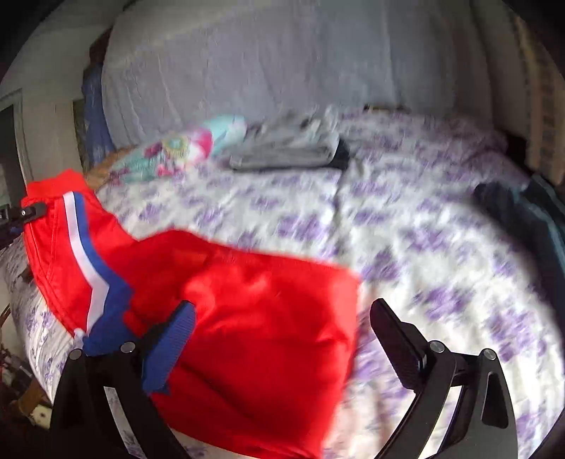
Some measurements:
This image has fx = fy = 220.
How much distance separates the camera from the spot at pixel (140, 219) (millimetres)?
366 mm.
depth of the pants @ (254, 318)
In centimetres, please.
I'd estimate 14.3 cm.
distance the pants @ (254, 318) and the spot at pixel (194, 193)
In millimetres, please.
365 mm or so.
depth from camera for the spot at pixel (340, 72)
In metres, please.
It's roughly 0.558 m from the lens.
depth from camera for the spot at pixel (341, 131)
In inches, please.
23.1 in.
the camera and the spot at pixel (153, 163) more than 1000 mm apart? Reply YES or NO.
NO
